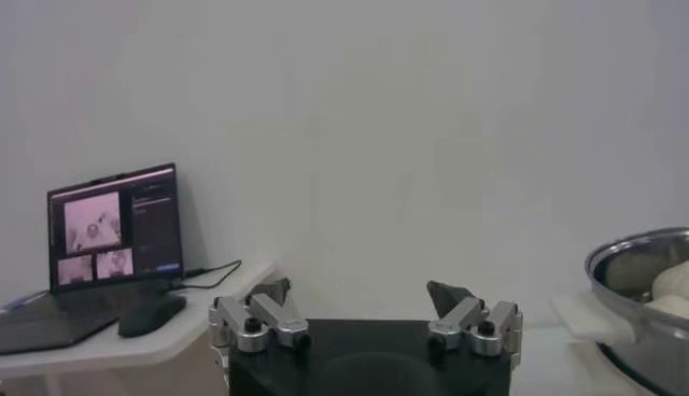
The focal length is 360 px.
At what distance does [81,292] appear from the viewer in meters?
0.805

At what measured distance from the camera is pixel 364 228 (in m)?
0.731

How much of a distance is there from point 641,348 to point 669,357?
0.022 m

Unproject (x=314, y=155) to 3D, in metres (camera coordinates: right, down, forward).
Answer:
(-0.062, -0.100, 0.741)

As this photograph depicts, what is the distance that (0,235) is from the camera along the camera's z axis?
93.9cm

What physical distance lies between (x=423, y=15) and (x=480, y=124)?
0.235 metres

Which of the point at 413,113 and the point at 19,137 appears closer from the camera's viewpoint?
the point at 413,113

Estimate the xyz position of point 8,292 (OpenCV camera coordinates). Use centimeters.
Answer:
(-90.5, 23.7, 94.8)

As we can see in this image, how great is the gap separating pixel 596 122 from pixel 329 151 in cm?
49.3

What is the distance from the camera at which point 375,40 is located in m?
0.698

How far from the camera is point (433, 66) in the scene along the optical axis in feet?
2.227

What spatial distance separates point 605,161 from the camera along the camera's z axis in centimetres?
62.9

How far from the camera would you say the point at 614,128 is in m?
0.622

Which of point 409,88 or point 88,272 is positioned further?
point 88,272

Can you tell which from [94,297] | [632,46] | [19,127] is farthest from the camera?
[19,127]

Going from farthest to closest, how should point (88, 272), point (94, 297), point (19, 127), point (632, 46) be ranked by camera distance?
1. point (19, 127)
2. point (88, 272)
3. point (94, 297)
4. point (632, 46)

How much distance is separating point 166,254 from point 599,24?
0.948 meters

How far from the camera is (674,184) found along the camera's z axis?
60.9 cm

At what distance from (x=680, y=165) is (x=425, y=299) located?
501 millimetres

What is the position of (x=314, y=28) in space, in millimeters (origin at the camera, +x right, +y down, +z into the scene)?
(-61, -357, 722)

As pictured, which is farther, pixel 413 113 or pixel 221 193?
pixel 221 193

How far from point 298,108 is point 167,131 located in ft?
1.051

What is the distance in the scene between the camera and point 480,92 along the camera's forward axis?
66.4 cm
